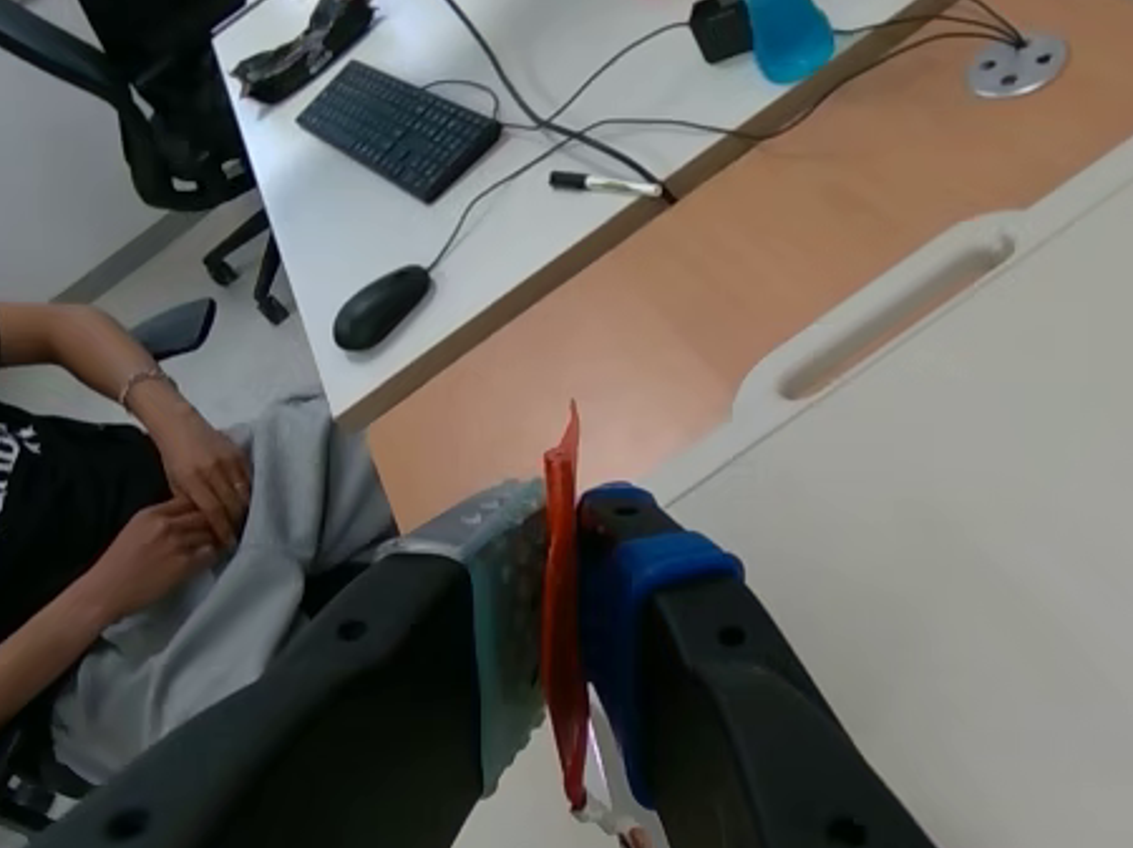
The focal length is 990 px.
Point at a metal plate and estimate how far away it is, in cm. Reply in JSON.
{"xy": [1000, 74], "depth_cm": 76.1}
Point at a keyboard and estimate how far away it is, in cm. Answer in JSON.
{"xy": [396, 127], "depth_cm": 111.6}
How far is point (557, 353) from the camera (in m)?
0.799
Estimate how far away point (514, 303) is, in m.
0.864
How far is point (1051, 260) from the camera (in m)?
0.350
